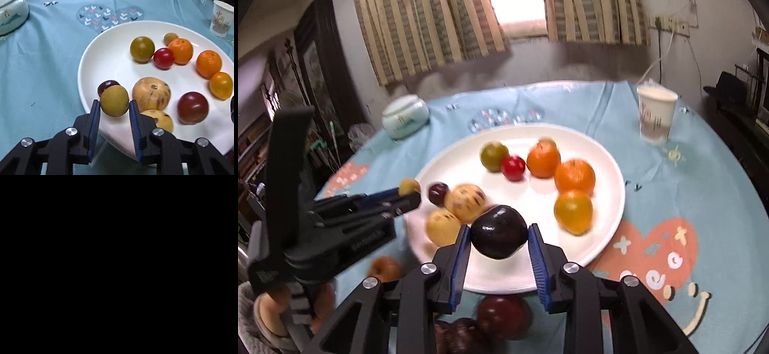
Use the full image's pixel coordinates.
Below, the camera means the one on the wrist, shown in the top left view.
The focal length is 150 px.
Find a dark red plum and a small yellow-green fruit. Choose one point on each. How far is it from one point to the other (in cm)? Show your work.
Dark red plum: pixel (192, 106), depth ≈ 14.3 cm
Small yellow-green fruit: pixel (114, 99), depth ≈ 11.3 cm
Difference across the image ≈ 8.9 cm
Depth difference = 14.3 − 11.3 = 3.0 cm
Distance = √(difference across the image² + depth difference²) = √(8.9² + 3.0²) = 9.4 cm
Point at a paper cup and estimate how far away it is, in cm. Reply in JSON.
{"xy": [223, 18], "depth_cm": 28.0}
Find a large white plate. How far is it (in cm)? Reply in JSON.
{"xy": [104, 57], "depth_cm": 22.6}
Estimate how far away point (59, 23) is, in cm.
31.9
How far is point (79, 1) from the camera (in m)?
0.393
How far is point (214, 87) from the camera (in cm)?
17.7
